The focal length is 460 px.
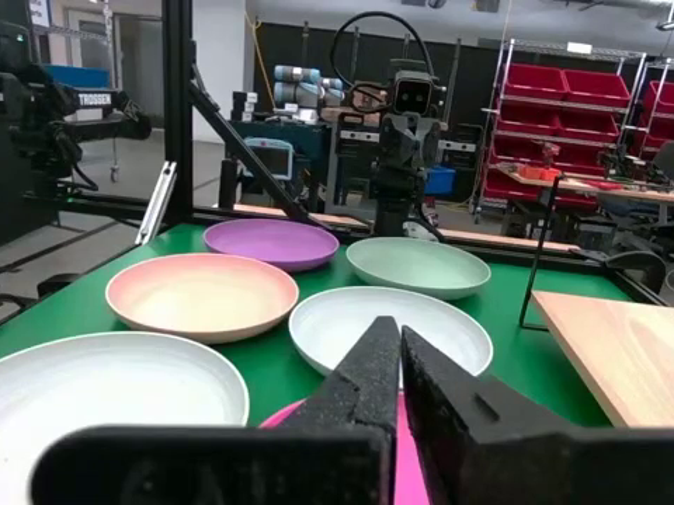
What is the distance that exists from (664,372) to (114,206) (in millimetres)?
789

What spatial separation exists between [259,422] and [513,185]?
331.1cm

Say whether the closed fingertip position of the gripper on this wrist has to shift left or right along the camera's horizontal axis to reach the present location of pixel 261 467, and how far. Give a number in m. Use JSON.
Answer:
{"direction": "left", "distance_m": 0.019}

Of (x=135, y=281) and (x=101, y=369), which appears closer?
(x=101, y=369)

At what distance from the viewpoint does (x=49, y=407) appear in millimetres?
315

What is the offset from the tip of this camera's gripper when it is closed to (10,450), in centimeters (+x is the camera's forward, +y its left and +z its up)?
(16.7, 20.9, -10.1)

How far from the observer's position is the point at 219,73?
13.263 feet

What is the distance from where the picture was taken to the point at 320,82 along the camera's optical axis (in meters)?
2.69

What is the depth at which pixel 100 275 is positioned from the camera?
1.744 feet

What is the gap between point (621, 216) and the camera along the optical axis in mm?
2940

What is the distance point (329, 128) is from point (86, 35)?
2.61 metres

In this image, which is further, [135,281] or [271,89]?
[271,89]

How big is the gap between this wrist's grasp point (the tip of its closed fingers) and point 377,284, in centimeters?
45.7

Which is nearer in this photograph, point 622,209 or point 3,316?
point 3,316

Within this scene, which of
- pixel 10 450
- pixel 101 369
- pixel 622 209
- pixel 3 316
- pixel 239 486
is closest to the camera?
pixel 239 486

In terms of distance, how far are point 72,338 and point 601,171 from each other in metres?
3.67

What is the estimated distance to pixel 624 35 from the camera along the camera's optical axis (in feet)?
11.94

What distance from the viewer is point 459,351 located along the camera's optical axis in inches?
16.90

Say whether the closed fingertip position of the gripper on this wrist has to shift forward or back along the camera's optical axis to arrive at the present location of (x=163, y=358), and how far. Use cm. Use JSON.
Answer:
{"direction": "forward", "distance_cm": 26.4}

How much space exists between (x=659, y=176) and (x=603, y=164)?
1.226 ft

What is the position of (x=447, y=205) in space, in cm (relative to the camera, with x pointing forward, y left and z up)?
(407.3, -98.9, 42.1)

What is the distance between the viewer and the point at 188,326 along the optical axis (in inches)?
17.17

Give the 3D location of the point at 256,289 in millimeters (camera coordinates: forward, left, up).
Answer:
(522, 92, -42)

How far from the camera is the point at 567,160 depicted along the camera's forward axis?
136.24 inches

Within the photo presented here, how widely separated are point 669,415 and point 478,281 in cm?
30.2

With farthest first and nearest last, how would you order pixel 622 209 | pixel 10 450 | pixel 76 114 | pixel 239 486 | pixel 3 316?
pixel 622 209, pixel 76 114, pixel 3 316, pixel 10 450, pixel 239 486

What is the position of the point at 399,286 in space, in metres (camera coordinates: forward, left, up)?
(0.541, -0.074, -0.041)
